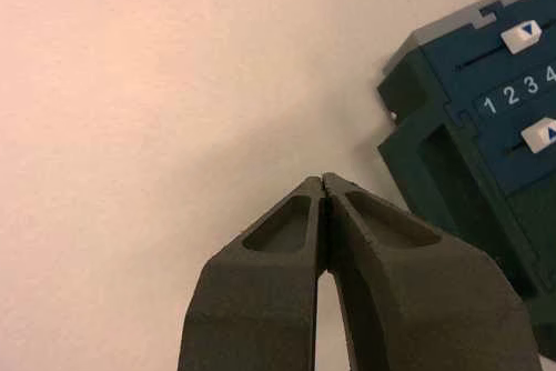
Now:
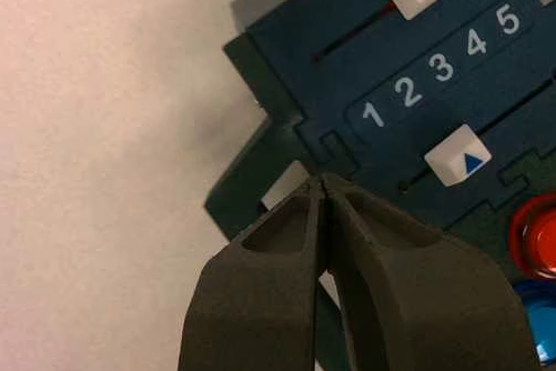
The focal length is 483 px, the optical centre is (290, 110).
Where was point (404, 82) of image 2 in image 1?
[509, 89]
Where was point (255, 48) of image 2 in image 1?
[424, 57]
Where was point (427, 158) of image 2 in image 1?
[523, 134]
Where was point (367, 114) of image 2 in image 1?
[486, 104]
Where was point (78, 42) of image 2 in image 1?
[274, 64]
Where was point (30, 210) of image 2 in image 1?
[220, 170]
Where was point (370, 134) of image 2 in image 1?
[487, 116]
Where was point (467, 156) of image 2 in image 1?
[550, 129]
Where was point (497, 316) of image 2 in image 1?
on the gripper
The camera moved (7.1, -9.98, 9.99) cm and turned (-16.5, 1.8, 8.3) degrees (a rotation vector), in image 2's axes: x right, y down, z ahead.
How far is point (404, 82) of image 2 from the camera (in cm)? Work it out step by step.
Same point in image 1: (509, 89)
Lens distortion: small
Corrected for the turn = (509, 89) rotated by (16.5, -1.8, -8.3) degrees = (489, -87)
Shift in y = -87 − 82 = -169 px
Pixels from centre = -87 − 110 = -197 px
Depth = (focal length × move down − pixels from centre × move ahead) / shift = (483 × (-9.98) − (-197) × 9.99) / (-169) = (-4820.34 − (-1968.03)) / (-169) = -2852.31 / (-169) = 16.9 cm
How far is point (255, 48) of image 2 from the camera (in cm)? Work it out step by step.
Same point in image 1: (424, 57)
Lens distortion: small
Corrected for the turn = (424, 57) rotated by (16.5, -1.8, -8.3) degrees = (398, -111)
Shift in y = -111 − 48 = -159 px
Pixels from centre = -111 − 110 = -221 px
Depth = (focal length × move down − pixels from centre × move ahead) / shift = (483 × (-9.98) − (-221) × 9.99) / (-159) = (-4820.34 − (-2207.79)) / (-159) = -2612.55 / (-159) = 16.4 cm
